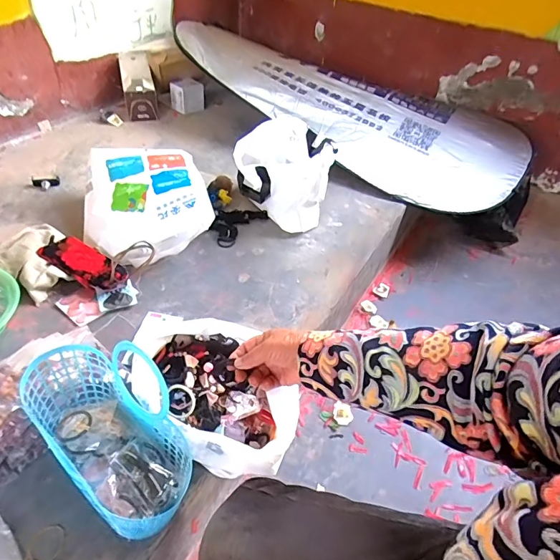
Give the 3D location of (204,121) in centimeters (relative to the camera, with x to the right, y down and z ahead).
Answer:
(-30.3, -63.6, 166.5)

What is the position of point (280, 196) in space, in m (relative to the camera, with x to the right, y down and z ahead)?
(0.001, -0.224, 1.115)

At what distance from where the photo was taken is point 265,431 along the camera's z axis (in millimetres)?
714

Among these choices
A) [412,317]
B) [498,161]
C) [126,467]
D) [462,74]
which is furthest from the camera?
[462,74]

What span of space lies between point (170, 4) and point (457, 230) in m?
1.513

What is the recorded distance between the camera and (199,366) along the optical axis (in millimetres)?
718

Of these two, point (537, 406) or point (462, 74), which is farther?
point (462, 74)

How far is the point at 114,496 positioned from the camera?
1.783 feet

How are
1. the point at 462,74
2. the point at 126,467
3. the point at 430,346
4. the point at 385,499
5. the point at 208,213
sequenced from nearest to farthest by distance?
the point at 430,346, the point at 126,467, the point at 385,499, the point at 208,213, the point at 462,74

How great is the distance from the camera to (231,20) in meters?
2.165

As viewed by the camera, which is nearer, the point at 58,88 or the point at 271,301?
the point at 271,301

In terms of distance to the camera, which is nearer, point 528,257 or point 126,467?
point 126,467

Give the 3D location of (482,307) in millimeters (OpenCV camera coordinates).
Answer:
(650, 89, 1334)

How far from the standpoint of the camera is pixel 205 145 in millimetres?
1489

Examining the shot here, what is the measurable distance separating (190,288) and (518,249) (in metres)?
1.192

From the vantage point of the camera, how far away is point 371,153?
4.632ft

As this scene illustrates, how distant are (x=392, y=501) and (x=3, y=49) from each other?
1630 millimetres

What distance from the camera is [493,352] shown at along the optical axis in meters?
0.363

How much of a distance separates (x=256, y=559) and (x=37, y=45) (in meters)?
1.606

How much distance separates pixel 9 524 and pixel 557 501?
67.4 centimetres

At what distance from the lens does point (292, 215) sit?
1127 millimetres

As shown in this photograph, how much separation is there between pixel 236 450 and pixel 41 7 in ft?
4.928

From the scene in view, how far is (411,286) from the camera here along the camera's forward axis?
131.4 cm
